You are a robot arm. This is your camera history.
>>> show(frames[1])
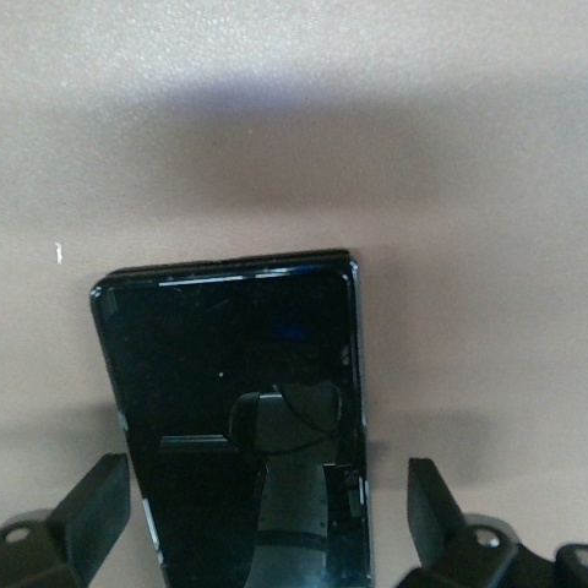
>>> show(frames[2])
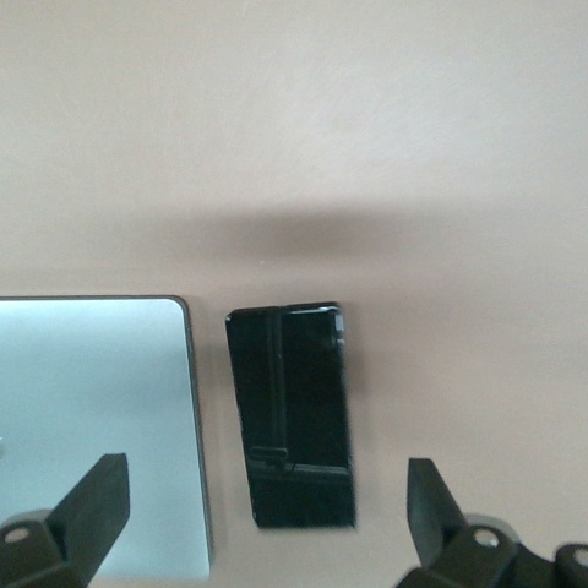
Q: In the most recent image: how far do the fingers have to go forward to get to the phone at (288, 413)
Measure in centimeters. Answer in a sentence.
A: Measured along the approach axis, the fingertips are short of the phone at (288, 413) by 14 cm.
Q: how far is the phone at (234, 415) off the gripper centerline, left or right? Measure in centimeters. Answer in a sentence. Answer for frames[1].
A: The sideways correction needed to align the end effector with the phone at (234, 415) is 1 cm left.
